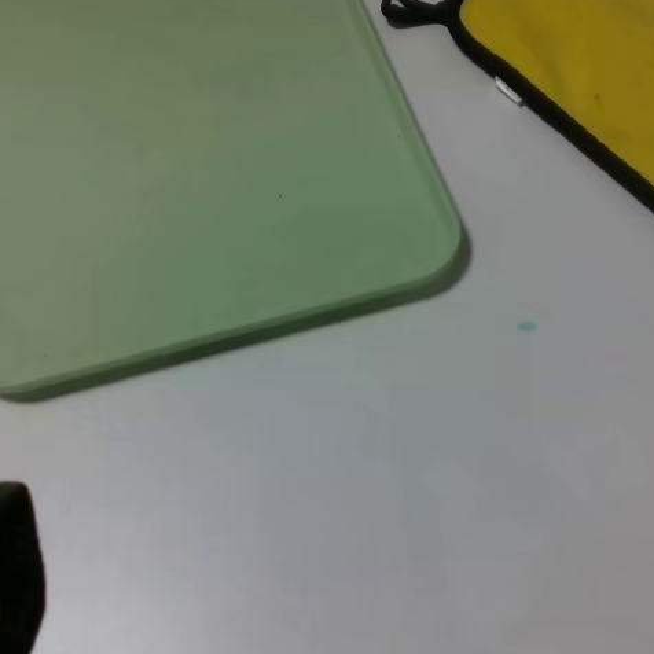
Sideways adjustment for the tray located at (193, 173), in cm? Left by 9.0 cm.
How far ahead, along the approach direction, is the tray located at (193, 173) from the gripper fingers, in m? 0.377 m.
